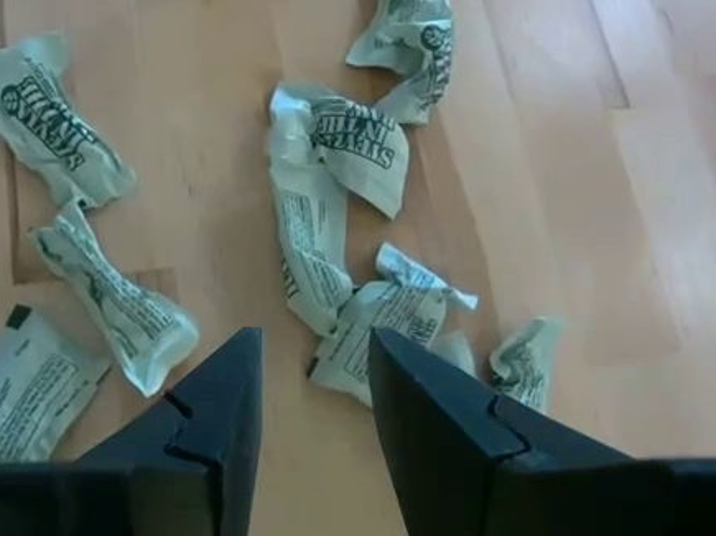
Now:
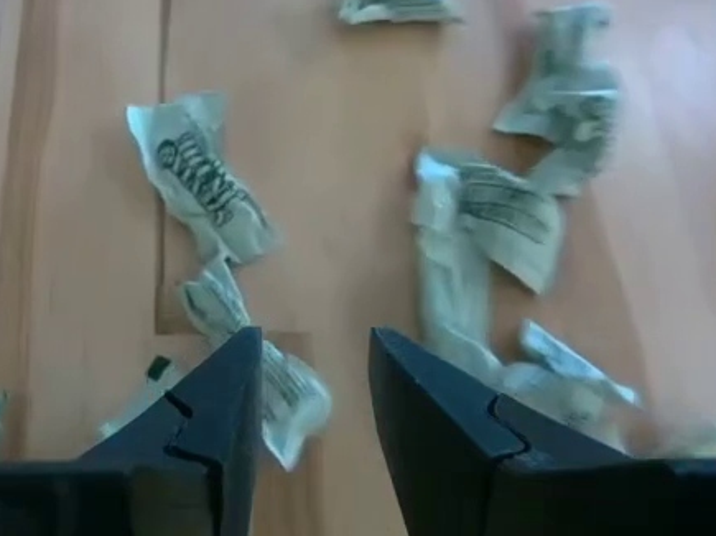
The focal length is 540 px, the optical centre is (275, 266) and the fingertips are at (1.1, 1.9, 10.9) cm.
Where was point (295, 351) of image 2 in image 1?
[156, 287]
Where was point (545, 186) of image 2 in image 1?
[393, 115]
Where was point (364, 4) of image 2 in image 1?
out of view
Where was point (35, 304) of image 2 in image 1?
out of view
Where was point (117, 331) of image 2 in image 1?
out of view
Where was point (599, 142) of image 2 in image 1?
[438, 70]
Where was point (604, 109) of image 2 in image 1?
[441, 38]
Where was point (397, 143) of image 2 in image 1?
[252, 81]
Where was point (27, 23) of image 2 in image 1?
out of view
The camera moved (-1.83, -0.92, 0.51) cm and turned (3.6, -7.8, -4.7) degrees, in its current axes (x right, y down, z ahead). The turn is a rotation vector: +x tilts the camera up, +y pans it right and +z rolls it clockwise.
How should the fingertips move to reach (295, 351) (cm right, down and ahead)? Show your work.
Match in image 1: (156, 287)
Lens distortion: small
Corrected for the turn = (156, 287) rotated by (-3.6, 7.8, 4.7) degrees = (228, 314)
Disparity in x = 228 - 295 = -67 px
Pixels from centre = 228 - 275 = -47 px
Depth = (focal length · move right - pixels from centre · move ahead) / disparity = (540 · (-1.83) - (-47) · 0.51) / (-67) = (-988.2 - (-23.97)) / (-67) = -964.23 / (-67) = 14.4 cm
Right of the camera = (x - centre x) · depth / focal length = (295 - 275) · 14.4 / 540 = 0.5 cm
Down from the camera = (y - centre y) · depth / focal length = (351 - 266) · 14.4 / 540 = 2.3 cm
Offset = (right, down, depth) - fingertips = (0.5, 2.3, 14.4) - (1.1, 1.9, 10.9) = (-0.6, 0.4, 3.5) cm
Between the fingers? no
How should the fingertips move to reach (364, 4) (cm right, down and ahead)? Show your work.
Match in image 1: out of view, so can't triangulate
Estimated depth ≈ 17.5 cm
Right of the camera = (x - centre x) · depth / focal length = (364 - 275) · 17.5 / 540 = 2.9 cm
Down from the camera = (y - centre y) · depth / focal length = (4 - 266) · 17.5 / 540 = -8.5 cm
Offset = (right, down, depth) - fingertips = (2.9, -8.5, 17.5) - (1.1, 1.9, 10.9) = (1.8, -10.4, 6.6) cm
Between the fingers? no
